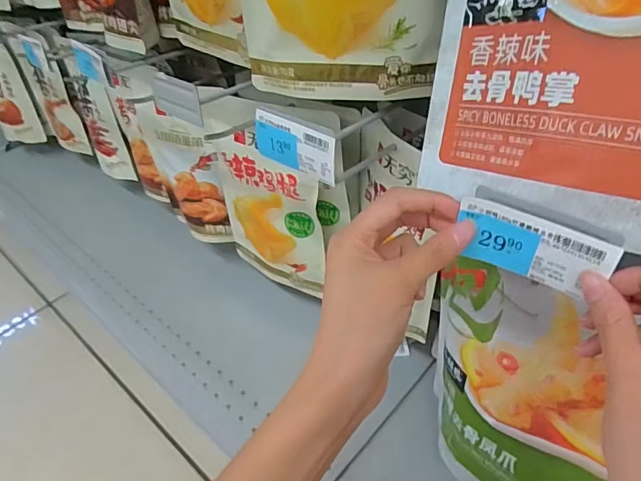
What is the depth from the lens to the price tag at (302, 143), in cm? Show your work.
Edge pixels: (256, 108), (335, 184)
Real size across the line of sight ≈ 8.3 cm
Size in the image = √((335 − 256)² + (184 − 108)²) = 110 px
Focal length ≈ 470 px
Depth = focal length × real size ÷ size in the image = 470 × 8.3 ÷ 110 = 35.5 cm
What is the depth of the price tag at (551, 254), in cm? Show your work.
Edge pixels: (457, 217), (612, 273)
Real size across the line of sight ≈ 8.8 cm
Size in the image = √((612 − 457)² + (273 − 217)²) = 165 px
Depth = focal length × real size ÷ size in the image = 470 × 8.8 ÷ 165 = 25.1 cm
